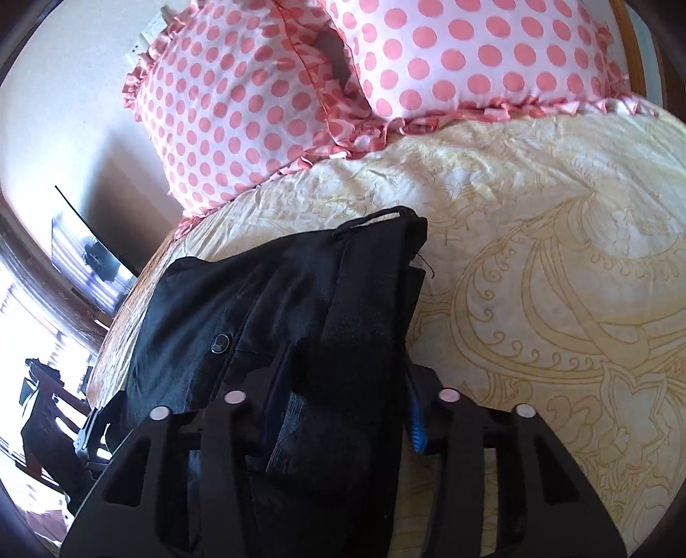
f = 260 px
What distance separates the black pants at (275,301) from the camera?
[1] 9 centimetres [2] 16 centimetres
[2]
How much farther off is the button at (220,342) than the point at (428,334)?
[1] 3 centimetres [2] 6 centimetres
[1]
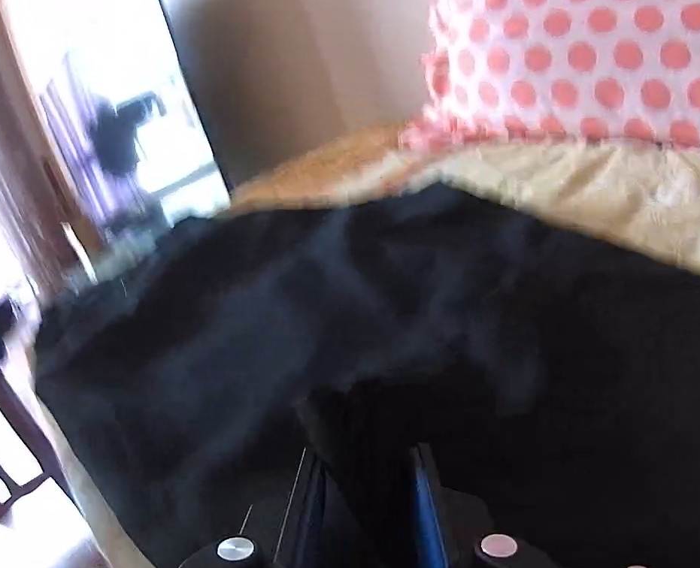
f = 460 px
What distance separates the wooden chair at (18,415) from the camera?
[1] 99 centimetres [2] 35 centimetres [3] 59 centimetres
[3]
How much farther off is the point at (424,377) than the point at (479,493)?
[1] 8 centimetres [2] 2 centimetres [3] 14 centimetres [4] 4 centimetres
[4]
